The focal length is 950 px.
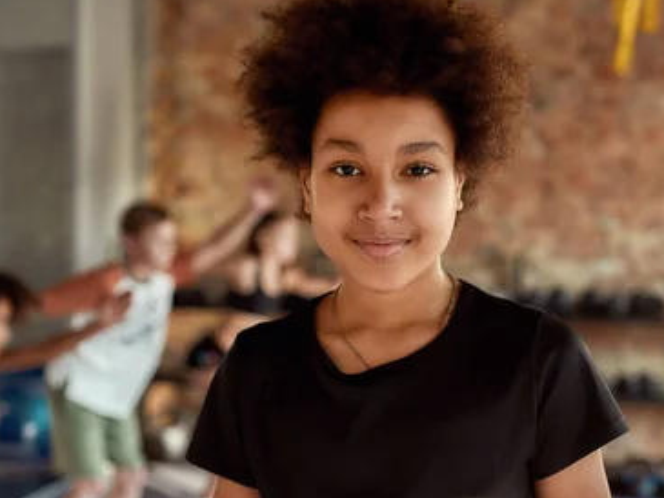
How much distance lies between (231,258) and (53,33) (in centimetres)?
177

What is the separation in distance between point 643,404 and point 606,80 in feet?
6.60

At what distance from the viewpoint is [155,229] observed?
3.73 meters

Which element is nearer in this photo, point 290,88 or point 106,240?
point 290,88

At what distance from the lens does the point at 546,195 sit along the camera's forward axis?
5984 mm

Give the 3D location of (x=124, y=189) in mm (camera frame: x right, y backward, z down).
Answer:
(-1318, -6158, -375)

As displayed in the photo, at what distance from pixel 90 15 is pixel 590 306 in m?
3.36

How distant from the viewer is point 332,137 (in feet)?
3.70

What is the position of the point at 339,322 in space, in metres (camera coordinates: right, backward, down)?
(0.01, -1.22, 0.09)

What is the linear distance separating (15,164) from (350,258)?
4354mm

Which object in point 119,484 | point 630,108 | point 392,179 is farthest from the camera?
point 630,108

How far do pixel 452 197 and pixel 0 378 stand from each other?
4373 mm

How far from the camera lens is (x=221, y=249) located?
4.02 m

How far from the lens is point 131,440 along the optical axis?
3805mm

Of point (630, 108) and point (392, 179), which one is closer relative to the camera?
point (392, 179)

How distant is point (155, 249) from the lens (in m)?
3.73

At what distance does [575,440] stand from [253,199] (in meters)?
2.82

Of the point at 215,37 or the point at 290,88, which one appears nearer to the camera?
the point at 290,88

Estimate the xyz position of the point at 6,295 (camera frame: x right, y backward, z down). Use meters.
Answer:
(-1.00, -2.98, 0.14)

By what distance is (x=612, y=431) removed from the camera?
105 cm

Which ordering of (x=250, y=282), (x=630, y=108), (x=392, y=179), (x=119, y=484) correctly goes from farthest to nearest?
(x=630, y=108) > (x=250, y=282) > (x=119, y=484) > (x=392, y=179)

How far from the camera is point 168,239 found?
12.4 ft

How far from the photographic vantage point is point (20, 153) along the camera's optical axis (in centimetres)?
515
